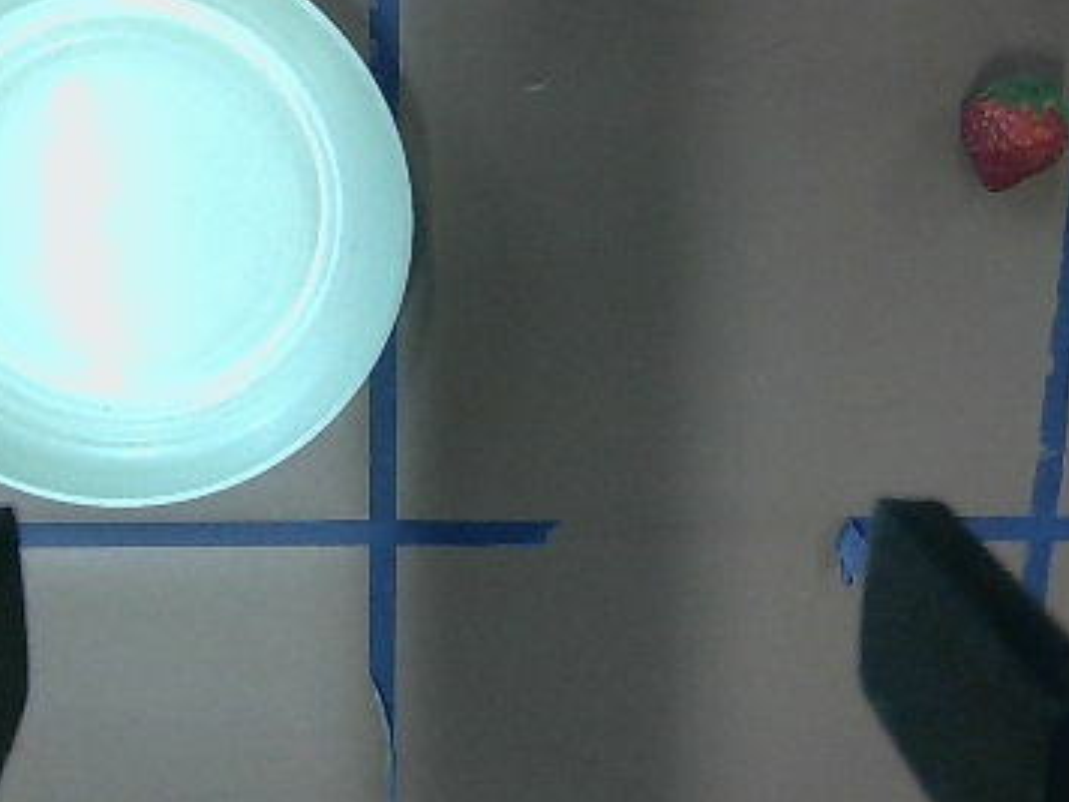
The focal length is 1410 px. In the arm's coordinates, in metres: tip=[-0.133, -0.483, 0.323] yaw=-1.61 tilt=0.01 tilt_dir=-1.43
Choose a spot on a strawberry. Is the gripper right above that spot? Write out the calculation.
Strawberry: at (1013, 118)
Spot straight below the gripper: (390, 132)
Error right in the picture ≈ 0.197 m
Error up in the picture ≈ 0.002 m
Picture right, in the arm's axes = (cos(yaw), sin(yaw)) = (cos(-1.61), sin(-1.61)) = (-0.039, -0.999)
Picture up, in the arm's axes = (-sin(yaw), cos(yaw)) = (0.999, -0.039)
Move = error right × picture right + error up × picture up = 0.197 × (-0.039, -0.999) + 0.002 × (0.999, -0.039) = (-0.006, -0.197) m
Goal = tip + move = (-0.133, -0.483) + (-0.006, -0.197) = (-0.139, -0.680) m
Distance to move = √((-0.006)² + (-0.197)²) = 0.197 m
Lined up (within 0.02 m)? 0.197 ≥ 0.02, so no
